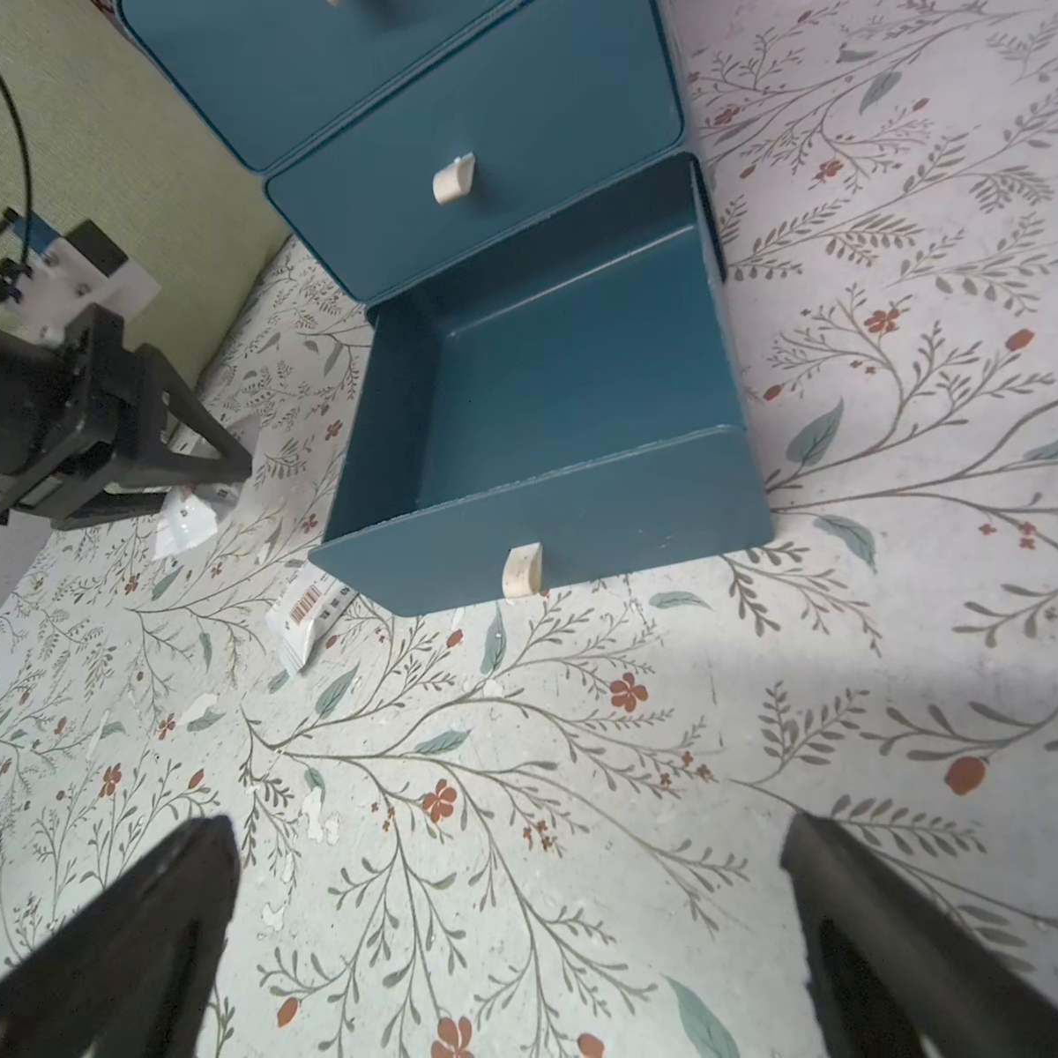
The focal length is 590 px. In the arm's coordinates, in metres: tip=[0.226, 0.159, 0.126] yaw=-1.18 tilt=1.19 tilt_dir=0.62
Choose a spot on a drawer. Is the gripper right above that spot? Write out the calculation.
Drawer: pixel (554, 97)
Going straight down, the gripper lands at: (714, 932)
Error right in the picture ≈ 0.023 m, ignoring height (the point only appears left of the landing spot because of the viewpoint)
Error up in the picture ≈ 0.257 m
Picture right, in the arm's axes = (cos(yaw), sin(yaw)) = (cos(-1.18), sin(-1.18)) = (0.381, -0.925)
Picture up, in the arm's axes = (-sin(yaw), cos(yaw)) = (0.925, 0.381)
Move = error right × picture right + error up × picture up = 0.023 × (0.381, -0.925) + 0.257 × (0.925, 0.381) = (0.246, 0.077) m
Target = tip + move = (0.226, 0.159) + (0.246, 0.077) = (0.472, 0.236) m
Length of the move = √(0.246² + 0.077²) = 0.258 m
Lined up (within 0.02 m)? 0.258 ≥ 0.02, so no
